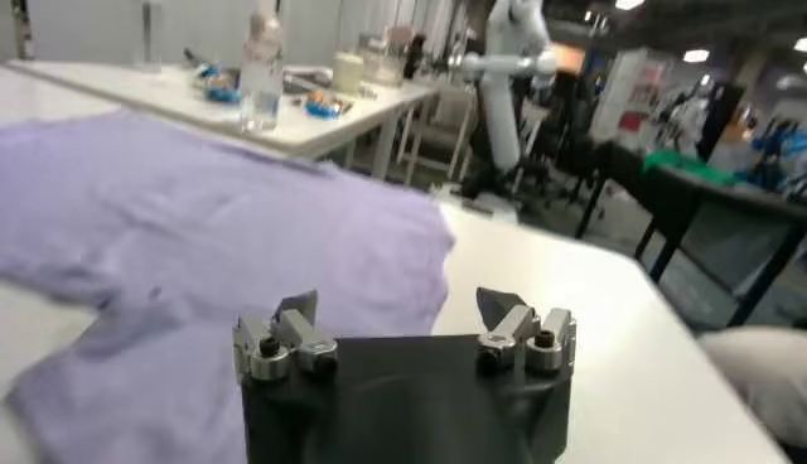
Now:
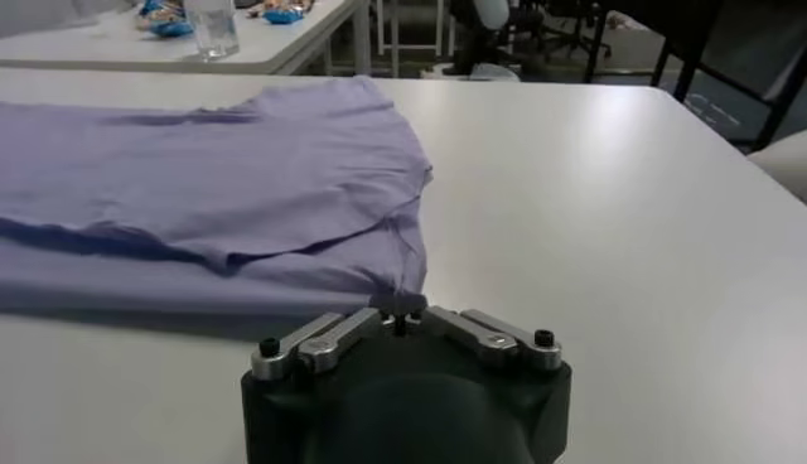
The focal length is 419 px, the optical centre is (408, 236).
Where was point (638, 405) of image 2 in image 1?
out of view
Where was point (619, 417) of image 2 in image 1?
out of view
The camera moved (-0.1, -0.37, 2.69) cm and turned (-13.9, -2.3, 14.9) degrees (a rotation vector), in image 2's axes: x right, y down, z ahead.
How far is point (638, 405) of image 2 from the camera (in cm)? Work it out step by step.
Same point in image 1: out of view, so can't triangulate
Depth ≈ 20.5 cm
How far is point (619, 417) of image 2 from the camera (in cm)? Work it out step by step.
Same point in image 1: out of view, so can't triangulate
Depth ≈ 20.0 cm
